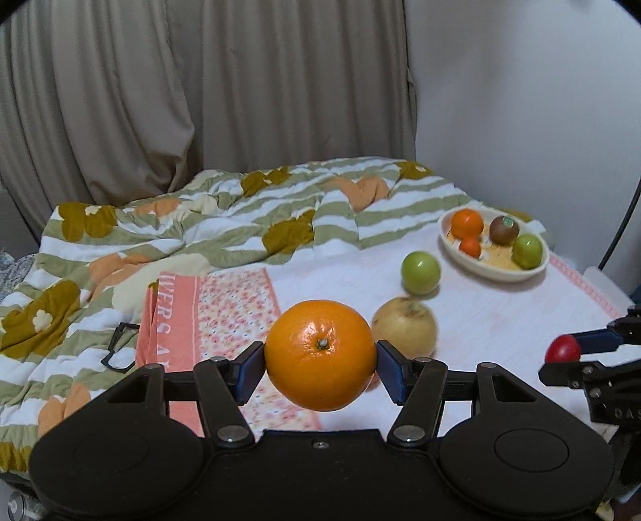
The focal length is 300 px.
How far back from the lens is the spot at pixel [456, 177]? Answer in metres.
That's 1.223 metres.
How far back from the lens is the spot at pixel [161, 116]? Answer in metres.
That's 0.984 metres.
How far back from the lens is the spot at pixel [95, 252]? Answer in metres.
That's 0.770 metres.
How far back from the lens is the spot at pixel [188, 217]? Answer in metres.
That's 0.895 metres.
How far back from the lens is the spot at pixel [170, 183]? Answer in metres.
That's 1.224 metres.
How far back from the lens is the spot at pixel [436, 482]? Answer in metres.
That's 0.045 metres.
